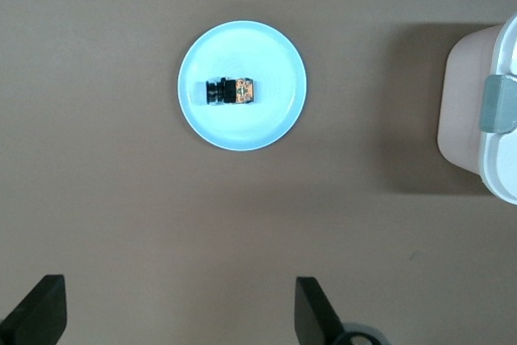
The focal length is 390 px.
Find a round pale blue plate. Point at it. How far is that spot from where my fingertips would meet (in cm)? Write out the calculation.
Where the fingertips would meet: at (180, 298), depth ≈ 16.4 cm
Round pale blue plate: at (236, 49), depth ≈ 57.1 cm
Forward = object depth − fingertip depth = 57.1 − 16.4 = 40.7 cm
Right of the fingertips ≈ 5.6 cm
Down from the fingertips ≈ -20.9 cm
Total distance = √(forward² + right² + down²) = √(40.7² + 5.6² + (-20.9)²) = 46.1 cm
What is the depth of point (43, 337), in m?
0.131
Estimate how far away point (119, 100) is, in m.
0.587
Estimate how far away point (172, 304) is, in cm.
64.1
